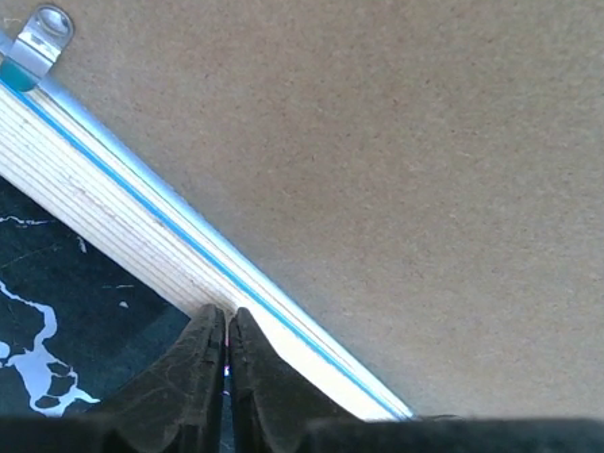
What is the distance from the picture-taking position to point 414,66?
13.5cm

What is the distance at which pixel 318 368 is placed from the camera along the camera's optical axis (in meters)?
0.176

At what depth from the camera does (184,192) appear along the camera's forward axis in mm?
148

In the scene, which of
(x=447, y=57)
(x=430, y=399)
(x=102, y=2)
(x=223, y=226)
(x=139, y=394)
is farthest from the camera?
(x=430, y=399)

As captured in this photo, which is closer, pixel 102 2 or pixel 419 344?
pixel 102 2

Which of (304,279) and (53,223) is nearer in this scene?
(53,223)

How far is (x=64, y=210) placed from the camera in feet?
0.441

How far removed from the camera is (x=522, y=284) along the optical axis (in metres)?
0.179

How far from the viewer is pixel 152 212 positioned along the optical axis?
0.470 feet

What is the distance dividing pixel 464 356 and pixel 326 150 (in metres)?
0.092

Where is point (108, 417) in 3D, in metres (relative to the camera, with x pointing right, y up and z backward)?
(-0.026, -0.025, -0.074)

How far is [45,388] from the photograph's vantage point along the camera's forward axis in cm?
15.6

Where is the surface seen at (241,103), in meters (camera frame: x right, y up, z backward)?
(-0.014, 0.028, -0.133)

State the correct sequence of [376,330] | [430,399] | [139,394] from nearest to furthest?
[139,394]
[376,330]
[430,399]

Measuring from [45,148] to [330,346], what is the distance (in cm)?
10.4

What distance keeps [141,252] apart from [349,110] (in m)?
0.062

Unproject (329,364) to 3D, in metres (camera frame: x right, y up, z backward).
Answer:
(0.008, -0.042, -0.180)

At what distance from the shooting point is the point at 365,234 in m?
0.161

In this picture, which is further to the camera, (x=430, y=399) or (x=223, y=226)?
(x=430, y=399)

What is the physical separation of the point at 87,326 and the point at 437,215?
0.325 ft

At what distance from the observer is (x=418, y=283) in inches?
6.83

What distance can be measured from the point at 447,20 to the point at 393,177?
39 mm
